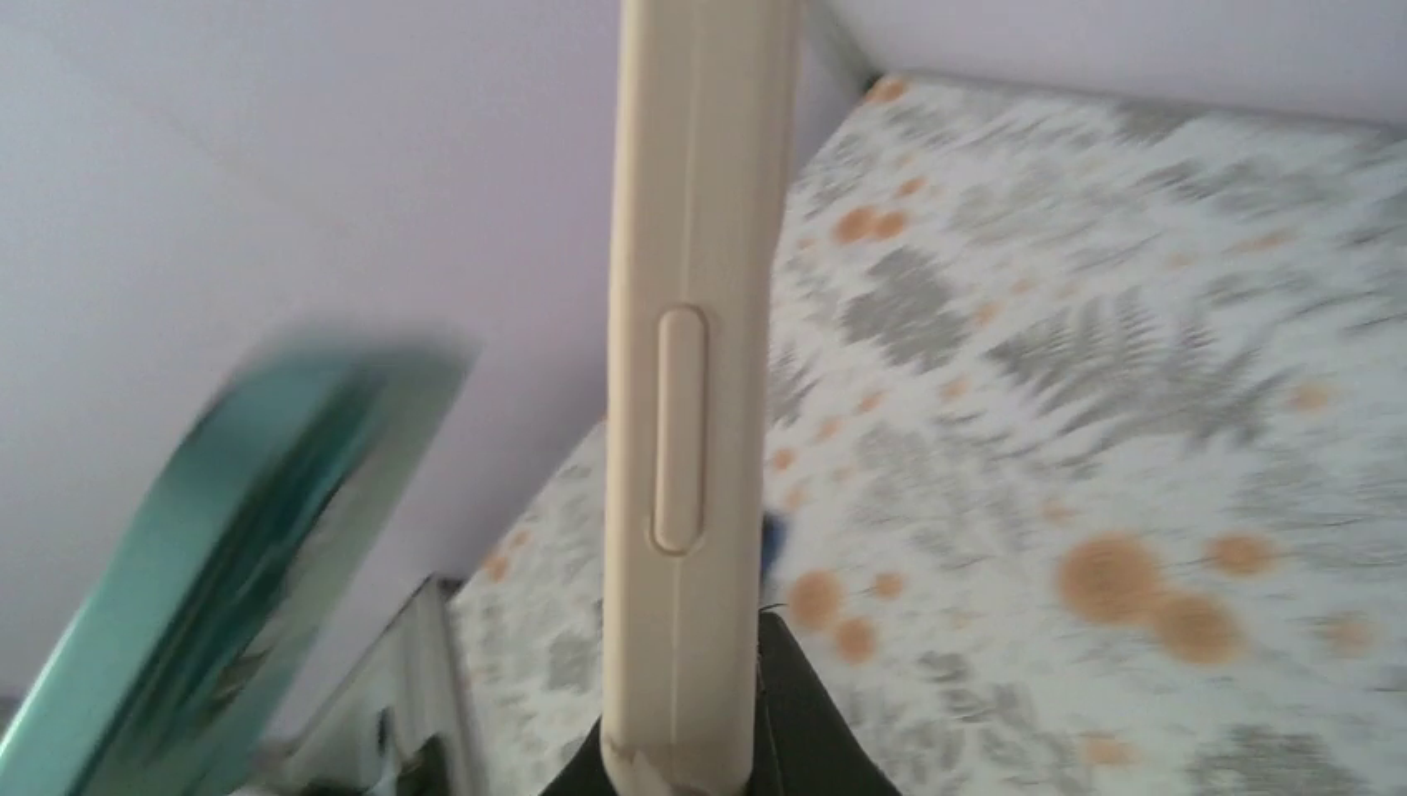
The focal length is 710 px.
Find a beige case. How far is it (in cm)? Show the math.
Location: (705, 48)
Endpoints: (610, 393), (764, 400)
Size in the image = sqrt((764 - 610)^2 + (400 - 393)^2) = 154 px
Real size ≈ 1.1 cm
Distance = focal length * real size / size in the image = 710 * 1.1 / 154 = 5.1 cm
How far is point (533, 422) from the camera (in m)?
0.773
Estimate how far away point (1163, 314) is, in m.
0.389
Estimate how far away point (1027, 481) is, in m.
0.396
